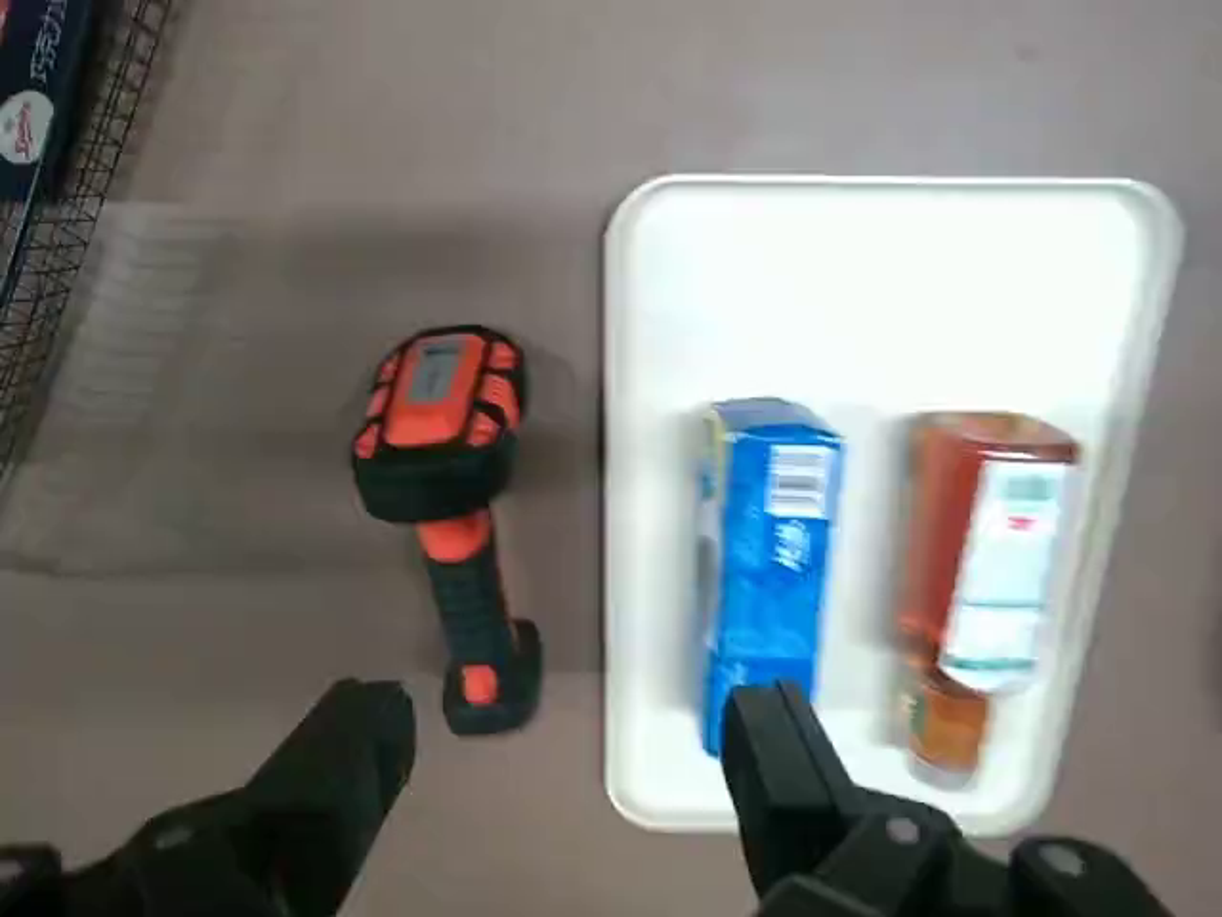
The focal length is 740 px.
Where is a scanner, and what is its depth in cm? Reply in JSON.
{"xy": [447, 503], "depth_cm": 30.1}
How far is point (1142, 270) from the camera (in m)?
0.35
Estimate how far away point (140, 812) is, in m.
0.48
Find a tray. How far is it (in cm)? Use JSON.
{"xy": [862, 287], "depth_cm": 35.9}
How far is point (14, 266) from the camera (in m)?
0.35
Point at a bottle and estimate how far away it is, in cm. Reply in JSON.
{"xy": [982, 575], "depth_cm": 34.1}
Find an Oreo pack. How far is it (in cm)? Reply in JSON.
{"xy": [766, 556], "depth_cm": 34.5}
